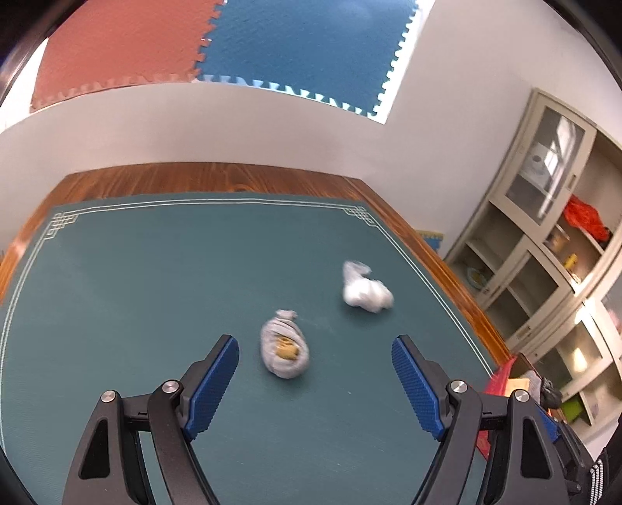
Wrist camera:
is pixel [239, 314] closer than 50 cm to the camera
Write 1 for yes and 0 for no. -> 1
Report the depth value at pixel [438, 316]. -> About 36.8 cm.
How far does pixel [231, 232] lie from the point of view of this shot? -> About 36.3 cm.
